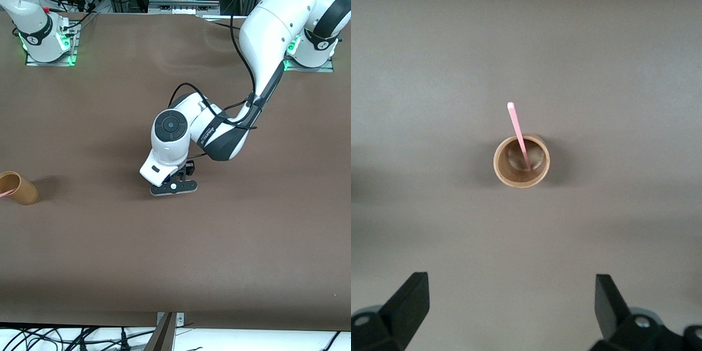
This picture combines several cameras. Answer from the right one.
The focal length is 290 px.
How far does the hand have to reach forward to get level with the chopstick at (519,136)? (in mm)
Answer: around 244 millimeters
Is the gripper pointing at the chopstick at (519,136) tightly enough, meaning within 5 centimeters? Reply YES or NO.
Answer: NO
